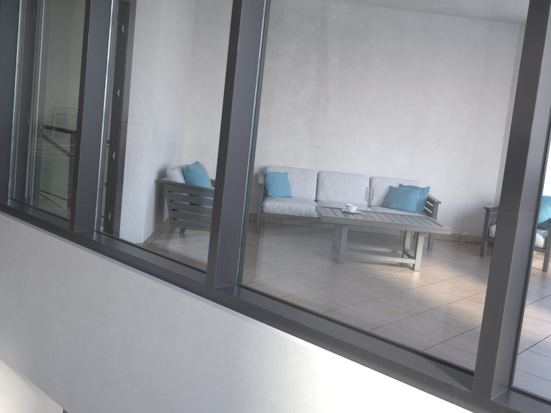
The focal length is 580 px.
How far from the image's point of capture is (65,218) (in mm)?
3664

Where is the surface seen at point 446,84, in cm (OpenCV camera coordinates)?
(56, -40, 188)

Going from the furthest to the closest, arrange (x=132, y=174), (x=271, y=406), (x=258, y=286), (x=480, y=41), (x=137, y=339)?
(x=132, y=174), (x=137, y=339), (x=258, y=286), (x=271, y=406), (x=480, y=41)

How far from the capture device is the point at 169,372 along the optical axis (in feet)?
8.73

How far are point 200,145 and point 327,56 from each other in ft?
2.71

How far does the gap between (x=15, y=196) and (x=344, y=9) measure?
3007mm

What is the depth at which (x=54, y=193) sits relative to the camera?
3762mm

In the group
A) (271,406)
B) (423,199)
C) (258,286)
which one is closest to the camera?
(423,199)

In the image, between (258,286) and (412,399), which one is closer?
(412,399)

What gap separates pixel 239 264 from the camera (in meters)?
2.57

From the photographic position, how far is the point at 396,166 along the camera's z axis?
2011mm

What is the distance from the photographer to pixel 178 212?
2866 mm

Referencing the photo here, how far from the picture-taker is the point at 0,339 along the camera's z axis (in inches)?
156

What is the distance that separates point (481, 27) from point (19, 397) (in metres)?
4.43

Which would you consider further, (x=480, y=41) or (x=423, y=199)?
(x=423, y=199)

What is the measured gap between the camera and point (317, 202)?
2.26 metres

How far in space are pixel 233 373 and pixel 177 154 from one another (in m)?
1.11

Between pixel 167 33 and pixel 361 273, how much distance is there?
1622mm

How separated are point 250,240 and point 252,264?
4.1 inches

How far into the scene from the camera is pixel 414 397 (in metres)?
1.80

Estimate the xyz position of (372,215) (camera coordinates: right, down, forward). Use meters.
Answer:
(0.35, 0.03, 2.09)

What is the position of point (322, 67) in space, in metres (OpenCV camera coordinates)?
(0.18, -0.54, 2.23)

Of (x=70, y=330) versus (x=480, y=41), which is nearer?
(x=480, y=41)
